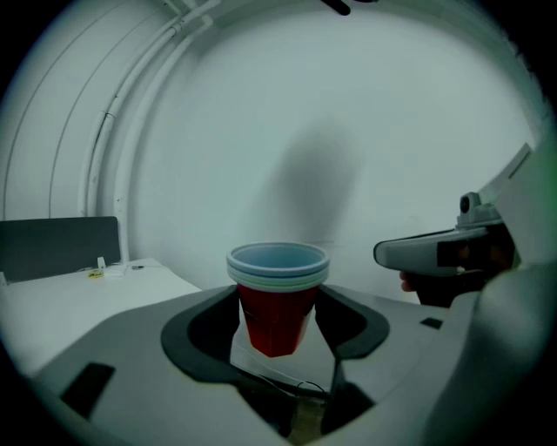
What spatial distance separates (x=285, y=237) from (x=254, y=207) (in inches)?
6.04

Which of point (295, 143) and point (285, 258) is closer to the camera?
point (285, 258)

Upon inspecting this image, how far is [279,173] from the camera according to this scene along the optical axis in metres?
0.425

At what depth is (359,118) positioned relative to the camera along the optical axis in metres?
0.329

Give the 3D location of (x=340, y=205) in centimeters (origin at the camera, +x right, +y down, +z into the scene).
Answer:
(18.5, -5.3, 36.8)

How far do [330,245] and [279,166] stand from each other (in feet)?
0.999

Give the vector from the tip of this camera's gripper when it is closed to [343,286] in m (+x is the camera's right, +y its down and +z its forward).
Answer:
(0.200, 0.151, 0.264)

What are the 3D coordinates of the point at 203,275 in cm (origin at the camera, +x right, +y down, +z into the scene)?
(-37.6, 26.4, 57.4)

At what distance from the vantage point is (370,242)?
343mm

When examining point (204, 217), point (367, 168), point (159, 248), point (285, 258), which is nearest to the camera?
point (285, 258)

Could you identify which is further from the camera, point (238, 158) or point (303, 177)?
point (238, 158)

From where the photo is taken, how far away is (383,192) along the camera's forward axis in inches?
12.81

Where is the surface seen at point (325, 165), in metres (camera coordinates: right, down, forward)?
(0.147, -0.180, 0.376)

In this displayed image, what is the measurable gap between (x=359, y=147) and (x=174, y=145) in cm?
97.8

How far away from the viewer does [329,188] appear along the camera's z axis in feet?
1.237

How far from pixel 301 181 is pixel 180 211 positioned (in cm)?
63.2

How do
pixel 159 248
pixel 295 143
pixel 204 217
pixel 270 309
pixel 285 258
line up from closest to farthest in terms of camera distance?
pixel 270 309 → pixel 285 258 → pixel 295 143 → pixel 204 217 → pixel 159 248

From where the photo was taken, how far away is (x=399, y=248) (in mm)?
91

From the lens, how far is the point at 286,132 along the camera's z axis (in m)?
0.409

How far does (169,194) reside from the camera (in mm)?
637

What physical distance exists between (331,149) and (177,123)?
3.218 ft

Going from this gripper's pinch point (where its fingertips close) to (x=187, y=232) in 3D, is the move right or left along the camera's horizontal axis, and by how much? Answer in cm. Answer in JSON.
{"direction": "left", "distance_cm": 47.4}

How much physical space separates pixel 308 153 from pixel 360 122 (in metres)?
0.214

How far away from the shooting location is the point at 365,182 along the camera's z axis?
34.2cm

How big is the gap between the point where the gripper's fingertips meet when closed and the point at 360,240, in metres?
0.339

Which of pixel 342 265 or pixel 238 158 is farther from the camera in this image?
pixel 238 158

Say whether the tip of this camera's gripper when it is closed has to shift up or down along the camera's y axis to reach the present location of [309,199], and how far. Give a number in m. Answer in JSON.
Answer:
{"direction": "up", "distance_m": 0.125}
